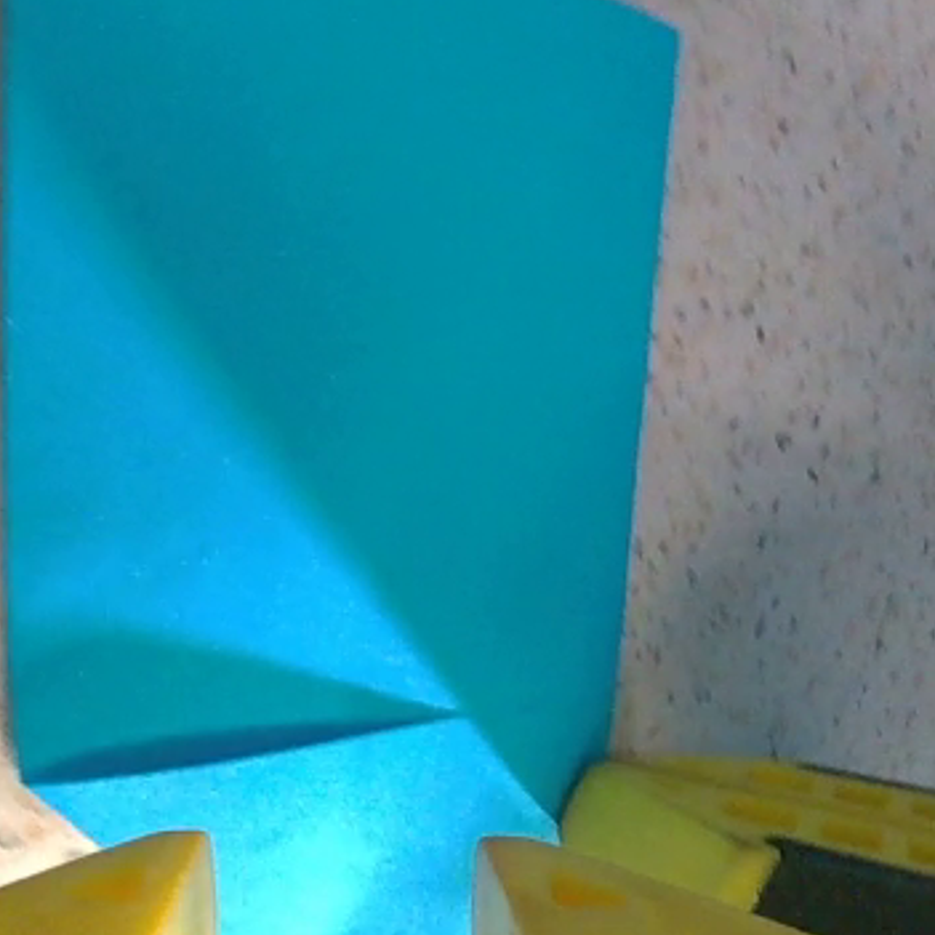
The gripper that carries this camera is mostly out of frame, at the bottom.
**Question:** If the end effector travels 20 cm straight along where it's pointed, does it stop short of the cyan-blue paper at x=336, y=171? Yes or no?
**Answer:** No

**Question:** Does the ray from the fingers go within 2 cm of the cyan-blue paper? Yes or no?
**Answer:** No

